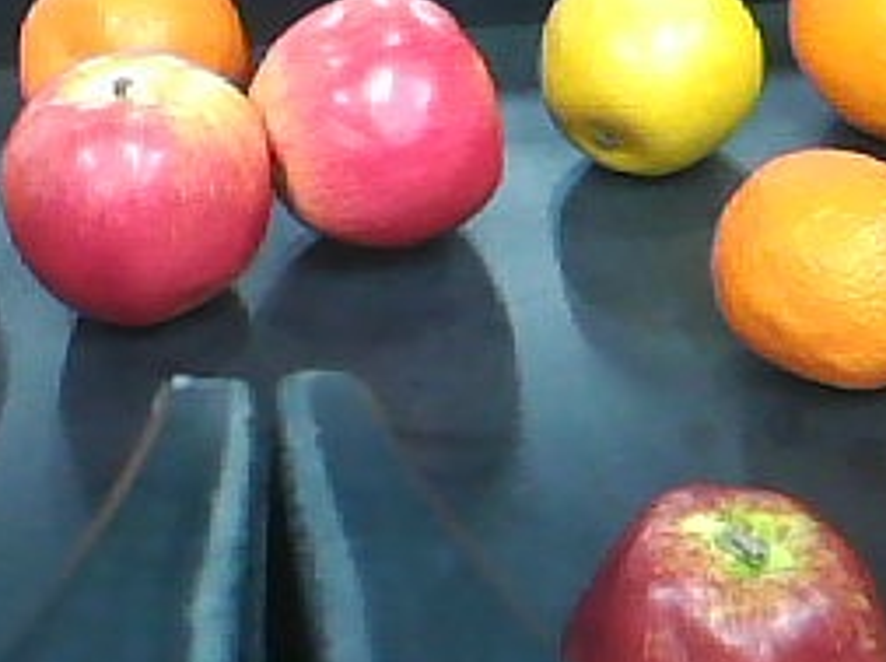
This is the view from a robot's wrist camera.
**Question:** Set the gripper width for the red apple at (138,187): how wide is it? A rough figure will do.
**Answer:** ~0.09 metres.

